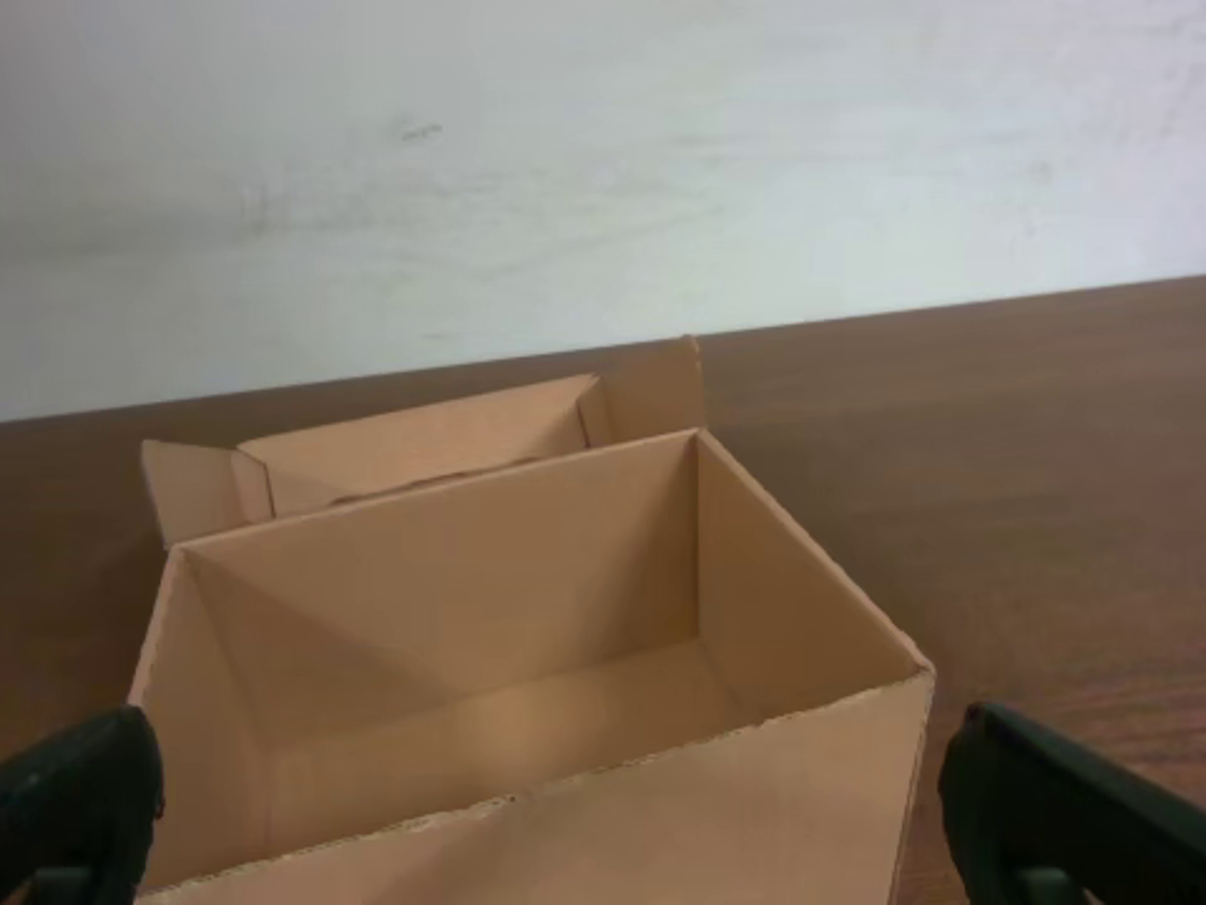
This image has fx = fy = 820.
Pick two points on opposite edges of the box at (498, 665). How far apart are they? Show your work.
Actual size ≈ 20.3 cm
Edges: (139, 667), (928, 664)
Apparent size = √((928 - 139)² + (667 - 664)²) = 789 px
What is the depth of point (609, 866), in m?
0.188
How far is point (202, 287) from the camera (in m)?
0.587
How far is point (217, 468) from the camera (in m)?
0.368
